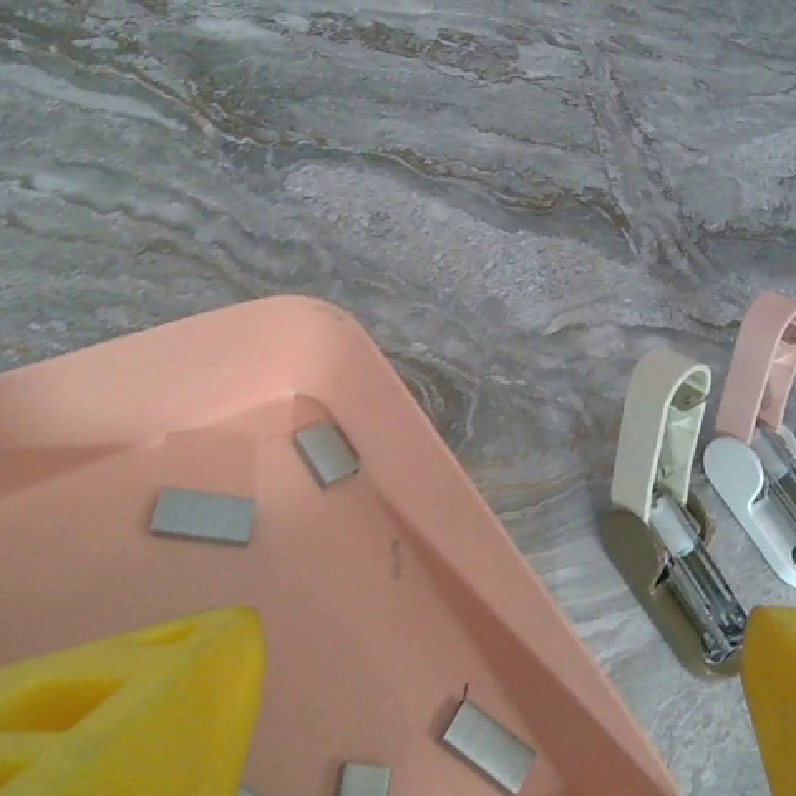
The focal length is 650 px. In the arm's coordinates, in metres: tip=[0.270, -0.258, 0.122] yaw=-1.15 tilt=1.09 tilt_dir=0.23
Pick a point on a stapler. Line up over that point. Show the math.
Stapler: pixel (753, 455)
Going straight down, the gripper lands at: (374, 738)
Error right in the image ≈ 0.126 m
Error up in the image ≈ 0.095 m
Image right, in the arm's axes = (cos(yaw), sin(yaw)) = (cos(-1.15), sin(-1.15)) = (0.408, -0.913)
Image up, in the arm's axes = (-sin(yaw), cos(yaw)) = (0.913, 0.408)
Move = error right × image right + error up × image up = 0.126 × (0.408, -0.913) + 0.095 × (0.913, 0.408) = (0.138, -0.076) m
Target = tip + move = (0.270, -0.258) + (0.138, -0.076) = (0.408, -0.334) m
Distance to move = √(0.138² + (-0.076)²) = 0.158 m
Lined up to begin with (within 0.02 m)? 0.158 ≥ 0.02, so no
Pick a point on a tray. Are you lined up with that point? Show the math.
Tray: pixel (398, 601)
Going straight down, the gripper lands at: (374, 738)
Error right in the image ≈ 0.004 m
Error up in the image ≈ 0.038 m
Image right, in the arm's axes = (cos(yaw), sin(yaw)) = (cos(-1.15), sin(-1.15)) = (0.408, -0.913)
Image up, in the arm's axes = (-sin(yaw), cos(yaw)) = (0.913, 0.408)
Move = error right × image right + error up × image up = 0.004 × (0.408, -0.913) + 0.038 × (0.913, 0.408) = (0.036, 0.012) m
Target = tip + move = (0.270, -0.258) + (0.036, 0.012) = (0.306, -0.246) m
Distance to move = √(0.036² + 0.012²) = 0.038 m
Lined up (within 0.02 m)? 0.038 ≥ 0.02, so no
